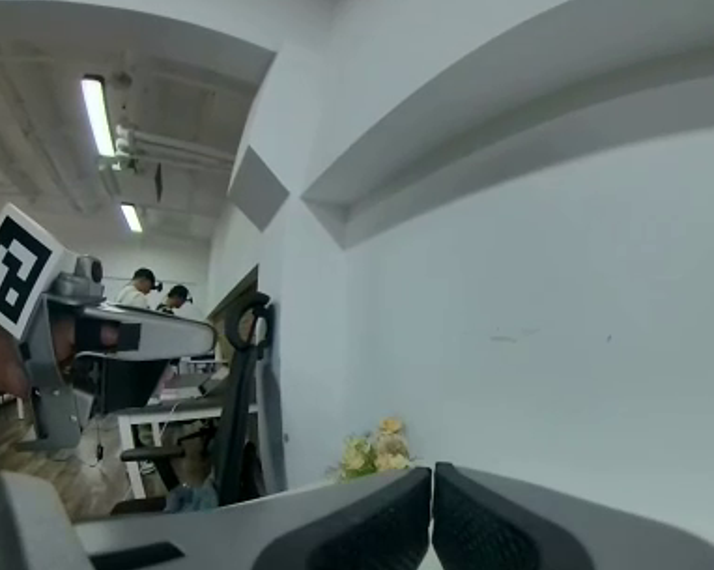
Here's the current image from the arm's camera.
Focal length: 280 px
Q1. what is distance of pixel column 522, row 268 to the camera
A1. 40.6 cm

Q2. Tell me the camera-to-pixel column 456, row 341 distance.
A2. 50.7 cm

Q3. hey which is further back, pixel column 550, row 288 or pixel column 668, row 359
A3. pixel column 550, row 288

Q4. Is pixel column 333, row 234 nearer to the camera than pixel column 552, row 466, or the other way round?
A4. pixel column 552, row 466

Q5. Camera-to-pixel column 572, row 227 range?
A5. 33.9 cm

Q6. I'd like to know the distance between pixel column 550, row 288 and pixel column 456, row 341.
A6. 20.8 cm

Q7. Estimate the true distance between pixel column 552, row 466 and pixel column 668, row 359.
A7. 23.8 cm

